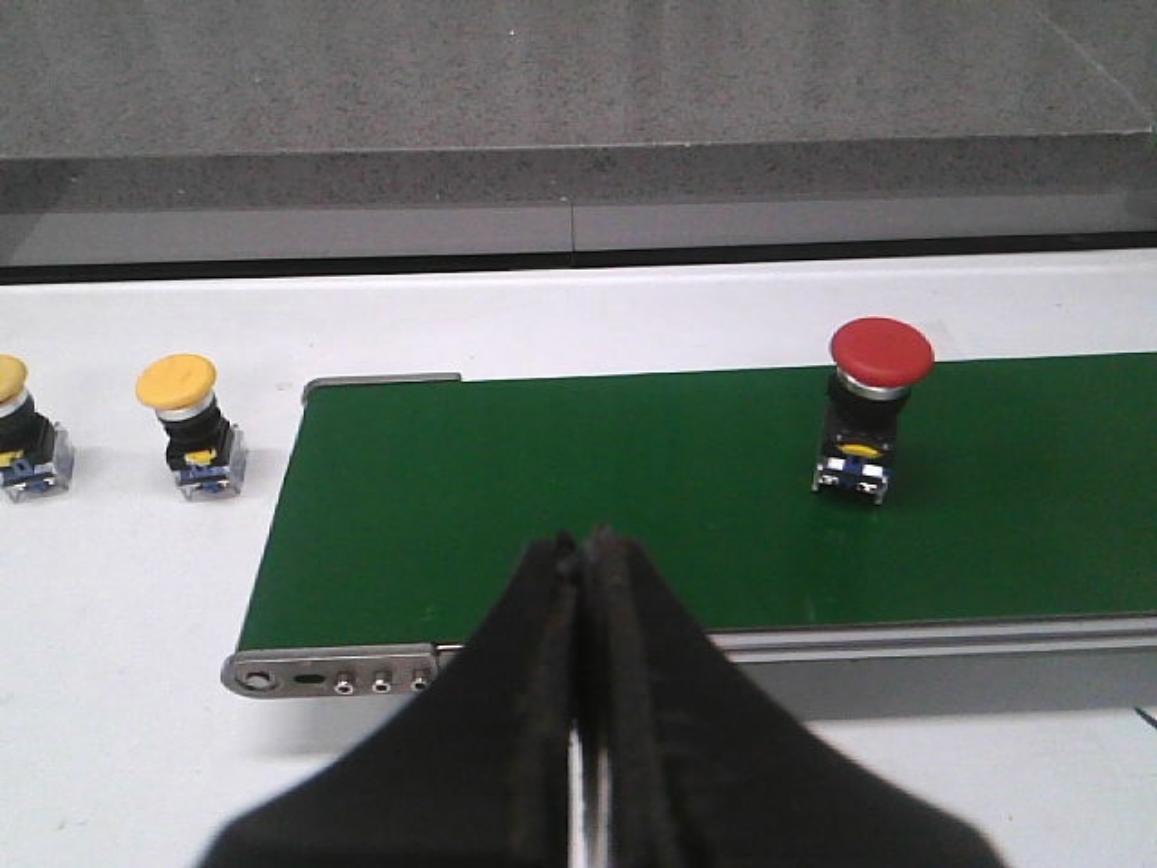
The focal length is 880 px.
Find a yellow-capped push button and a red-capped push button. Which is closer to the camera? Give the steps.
Yellow-capped push button: at (178, 380), depth ≈ 44.4 cm
Red-capped push button: at (877, 351), depth ≈ 36.1 cm
Depths: 36.1 < 44.4
Closer: red-capped push button
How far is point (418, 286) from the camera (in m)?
0.621
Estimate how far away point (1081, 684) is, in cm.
39.4
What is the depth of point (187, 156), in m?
0.568
